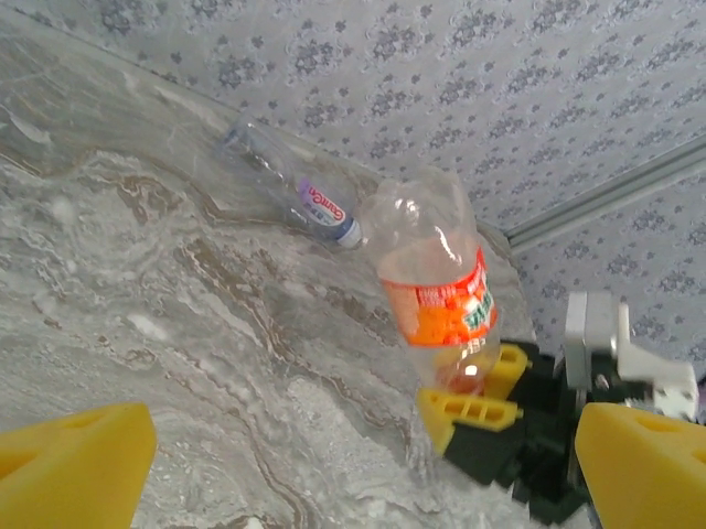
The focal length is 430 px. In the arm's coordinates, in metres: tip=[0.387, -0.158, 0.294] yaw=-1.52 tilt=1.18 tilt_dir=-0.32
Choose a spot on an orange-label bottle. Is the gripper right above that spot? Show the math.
Orange-label bottle: at (455, 313)
Where the gripper would land: (69, 506)
Gap right in the picture ≈ 0.104 m
Gap up in the picture ≈ 0.082 m
Picture right, in the arm's axes = (cos(yaw), sin(yaw)) = (cos(-1.52), sin(-1.52)) = (0.051, -0.999)
Picture up, in the arm's axes = (-sin(yaw), cos(yaw)) = (0.999, 0.051)
Move = gap right × picture right + gap up × picture up = 0.104 × (0.051, -0.999) + 0.082 × (0.999, 0.051) = (0.087, -0.100) m
New position = tip + move = (0.387, -0.158) + (0.087, -0.100) = (0.474, -0.258) m
Length of the move = √(0.087² + (-0.100)²) = 0.133 m
Lined up (within 0.02 m)? 0.133 ≥ 0.02, so no
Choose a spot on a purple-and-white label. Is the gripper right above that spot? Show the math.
Purple-and-white label: at (320, 206)
Where the gripper would land: (69, 506)
Gap right in the picture ≈ 0.129 m
Gap up in the picture ≈ 0.282 m
Picture right, in the arm's axes = (cos(yaw), sin(yaw)) = (cos(-1.52), sin(-1.52)) = (0.051, -0.999)
Picture up, in the arm's axes = (-sin(yaw), cos(yaw)) = (0.999, 0.051)
Move = gap right × picture right + gap up × picture up = 0.129 × (0.051, -0.999) + 0.282 × (0.999, 0.051) = (0.288, -0.114) m
New position = tip + move = (0.387, -0.158) + (0.288, -0.114) = (0.675, -0.272) m
Length of the move = √(0.288² + (-0.114)²) = 0.310 m
Lined up (within 0.02 m)? 0.310 ≥ 0.02, so no
